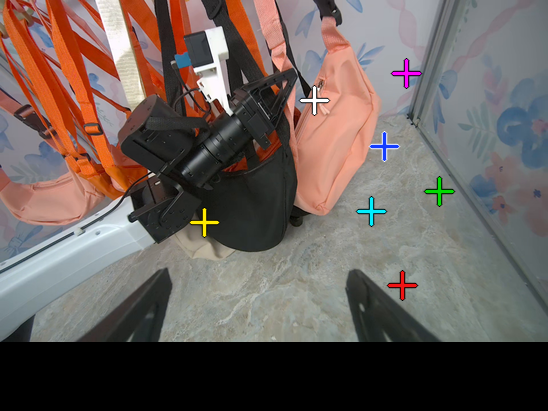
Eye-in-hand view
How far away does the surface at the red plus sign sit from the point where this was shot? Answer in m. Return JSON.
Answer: {"result_m": 0.326}
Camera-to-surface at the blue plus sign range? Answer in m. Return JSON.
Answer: {"result_m": 0.523}
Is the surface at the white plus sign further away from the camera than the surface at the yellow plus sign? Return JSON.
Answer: {"result": false}
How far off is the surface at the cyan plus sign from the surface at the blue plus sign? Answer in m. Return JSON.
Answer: {"result_m": 0.201}
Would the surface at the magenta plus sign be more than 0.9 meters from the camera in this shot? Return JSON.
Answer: {"result": false}
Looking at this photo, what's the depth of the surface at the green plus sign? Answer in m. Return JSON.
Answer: {"result_m": 0.409}
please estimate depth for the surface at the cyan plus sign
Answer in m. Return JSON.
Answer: {"result_m": 0.419}
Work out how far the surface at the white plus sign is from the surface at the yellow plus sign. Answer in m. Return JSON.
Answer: {"result_m": 0.314}
